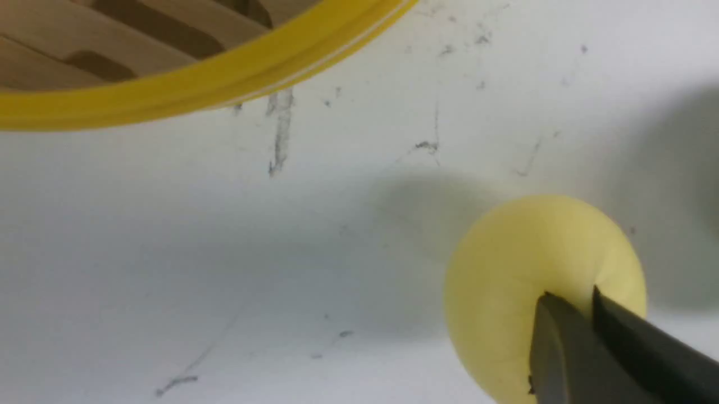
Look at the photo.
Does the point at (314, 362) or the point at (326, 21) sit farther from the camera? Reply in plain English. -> From the camera's viewpoint, the farther of the point at (314, 362) and the point at (326, 21) is the point at (314, 362).
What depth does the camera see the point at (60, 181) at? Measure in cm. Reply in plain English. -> Judging by eye, the point at (60, 181) is 16.2 centimetres from the camera.
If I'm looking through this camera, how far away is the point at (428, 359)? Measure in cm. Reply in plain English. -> Looking through the camera, the point at (428, 359) is about 18.0 centimetres away.
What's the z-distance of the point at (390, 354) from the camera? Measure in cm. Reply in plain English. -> The point at (390, 354) sits 17.9 centimetres from the camera.
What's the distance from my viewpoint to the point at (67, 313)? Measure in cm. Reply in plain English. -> From the lens, the point at (67, 313) is about 17.5 centimetres away.
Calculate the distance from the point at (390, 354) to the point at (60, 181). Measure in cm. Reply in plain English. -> A string stretched from the point at (390, 354) to the point at (60, 181) would measure 12.2 centimetres.
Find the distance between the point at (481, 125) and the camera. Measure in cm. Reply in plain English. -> In camera coordinates, the point at (481, 125) has a depth of 15.6 centimetres.
